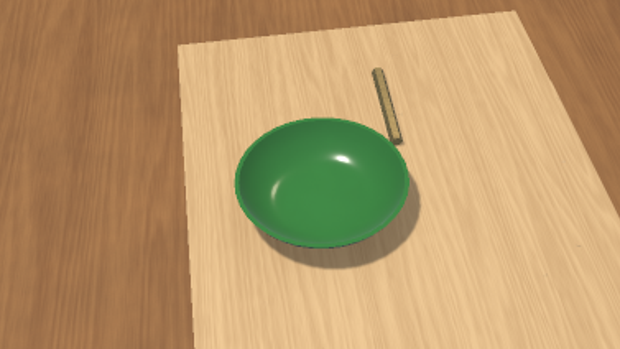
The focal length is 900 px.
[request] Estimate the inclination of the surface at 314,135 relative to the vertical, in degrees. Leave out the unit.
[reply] 41
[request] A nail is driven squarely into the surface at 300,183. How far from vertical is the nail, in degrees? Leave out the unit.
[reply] 0
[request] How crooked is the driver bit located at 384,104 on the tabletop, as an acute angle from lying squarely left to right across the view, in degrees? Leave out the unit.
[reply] 83
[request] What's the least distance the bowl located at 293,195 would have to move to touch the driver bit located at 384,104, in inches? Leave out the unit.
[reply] 0.9
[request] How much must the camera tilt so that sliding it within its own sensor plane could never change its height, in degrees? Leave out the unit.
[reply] 43
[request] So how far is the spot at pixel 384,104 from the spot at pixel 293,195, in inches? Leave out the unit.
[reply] 4.3
